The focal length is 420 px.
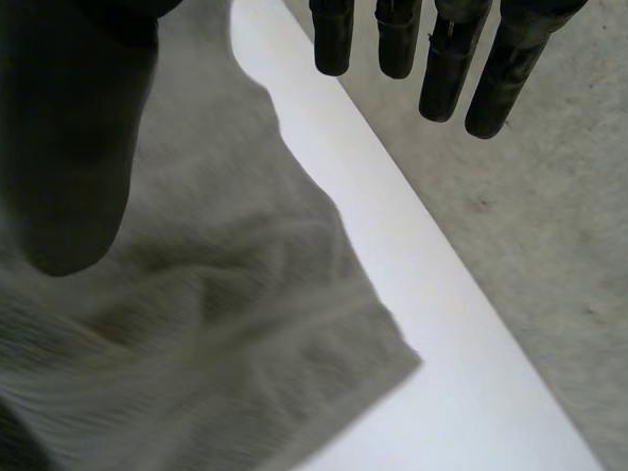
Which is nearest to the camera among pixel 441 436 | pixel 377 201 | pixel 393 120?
pixel 441 436

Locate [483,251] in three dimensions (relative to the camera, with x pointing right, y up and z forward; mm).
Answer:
(260, -25, 640)

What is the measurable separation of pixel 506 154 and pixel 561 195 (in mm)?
93

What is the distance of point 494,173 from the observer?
2.006ft

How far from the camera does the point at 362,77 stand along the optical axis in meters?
0.706

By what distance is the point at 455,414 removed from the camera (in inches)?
16.54

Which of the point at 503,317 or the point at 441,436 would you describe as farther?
the point at 503,317

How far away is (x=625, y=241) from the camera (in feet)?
1.757

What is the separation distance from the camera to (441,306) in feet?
1.762

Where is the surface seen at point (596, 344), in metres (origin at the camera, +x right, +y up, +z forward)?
(0.389, -0.150, 0.573)

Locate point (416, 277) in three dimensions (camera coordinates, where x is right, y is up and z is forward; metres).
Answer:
(0.130, -0.053, 0.533)

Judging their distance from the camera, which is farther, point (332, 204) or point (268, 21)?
point (268, 21)

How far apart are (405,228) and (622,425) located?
39.8 centimetres

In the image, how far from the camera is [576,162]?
0.551 metres

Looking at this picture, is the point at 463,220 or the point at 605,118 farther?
the point at 463,220

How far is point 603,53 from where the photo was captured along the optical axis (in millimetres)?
515

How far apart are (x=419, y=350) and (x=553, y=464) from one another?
0.791 feet

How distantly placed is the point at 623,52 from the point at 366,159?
0.344 metres

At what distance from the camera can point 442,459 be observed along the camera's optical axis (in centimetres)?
36.5

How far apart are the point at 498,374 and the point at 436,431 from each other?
197 millimetres

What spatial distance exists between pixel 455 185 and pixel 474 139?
0.241 feet

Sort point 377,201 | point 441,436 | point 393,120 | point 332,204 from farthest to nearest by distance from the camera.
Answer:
point 393,120 > point 377,201 > point 332,204 > point 441,436

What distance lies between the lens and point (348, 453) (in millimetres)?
301
